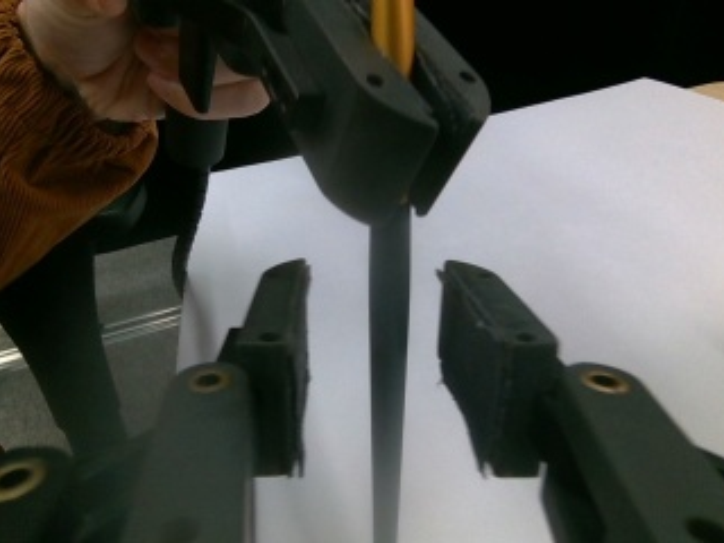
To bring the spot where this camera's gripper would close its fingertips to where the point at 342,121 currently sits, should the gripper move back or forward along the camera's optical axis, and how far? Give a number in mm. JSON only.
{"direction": "back", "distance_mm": 30}

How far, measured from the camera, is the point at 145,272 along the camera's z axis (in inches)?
63.04

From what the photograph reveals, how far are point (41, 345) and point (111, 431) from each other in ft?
0.410

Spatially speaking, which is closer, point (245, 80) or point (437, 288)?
point (245, 80)

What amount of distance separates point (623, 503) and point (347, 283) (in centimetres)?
28.0

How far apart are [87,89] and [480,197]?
0.957 feet

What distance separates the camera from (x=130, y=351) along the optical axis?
1.301 m

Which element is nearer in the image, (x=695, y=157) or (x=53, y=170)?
(x=53, y=170)

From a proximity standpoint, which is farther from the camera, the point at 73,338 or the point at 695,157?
the point at 73,338

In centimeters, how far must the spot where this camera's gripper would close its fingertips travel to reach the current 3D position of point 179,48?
9.4

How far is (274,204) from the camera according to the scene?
431 millimetres

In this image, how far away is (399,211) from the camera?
9.1 cm

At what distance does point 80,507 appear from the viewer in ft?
0.186

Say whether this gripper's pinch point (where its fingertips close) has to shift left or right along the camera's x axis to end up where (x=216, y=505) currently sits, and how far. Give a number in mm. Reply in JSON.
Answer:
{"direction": "left", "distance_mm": 17}

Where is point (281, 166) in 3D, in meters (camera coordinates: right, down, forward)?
(-0.082, -0.107, 0.495)

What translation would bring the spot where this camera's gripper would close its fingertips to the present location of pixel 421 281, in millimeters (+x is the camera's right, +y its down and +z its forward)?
(36, 0, 208)

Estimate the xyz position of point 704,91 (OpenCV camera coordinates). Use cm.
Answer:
(36.7, -19.4, 54.7)

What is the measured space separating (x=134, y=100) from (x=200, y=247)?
0.689 feet

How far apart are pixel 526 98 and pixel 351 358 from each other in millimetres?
710

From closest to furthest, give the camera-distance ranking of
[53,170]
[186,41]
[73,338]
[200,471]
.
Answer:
[200,471] → [186,41] → [53,170] → [73,338]

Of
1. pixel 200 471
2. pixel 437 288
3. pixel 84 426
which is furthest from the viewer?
pixel 84 426

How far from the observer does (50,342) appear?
420 millimetres

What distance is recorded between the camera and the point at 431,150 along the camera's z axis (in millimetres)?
82

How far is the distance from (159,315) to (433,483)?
1.353 metres

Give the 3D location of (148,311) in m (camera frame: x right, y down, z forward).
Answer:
(-0.641, 0.118, 1.434)

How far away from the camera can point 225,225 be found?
41.3cm

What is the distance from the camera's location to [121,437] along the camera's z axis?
50.2cm
